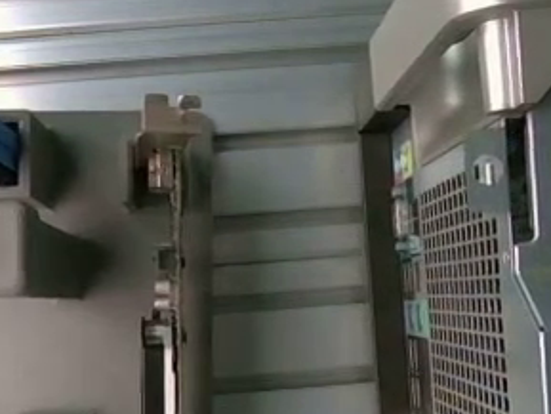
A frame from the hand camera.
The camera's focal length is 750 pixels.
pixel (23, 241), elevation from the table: 15 centimetres.
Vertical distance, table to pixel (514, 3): 17 centimetres.
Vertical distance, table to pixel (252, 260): 0 centimetres.
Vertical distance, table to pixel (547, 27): 16 centimetres.
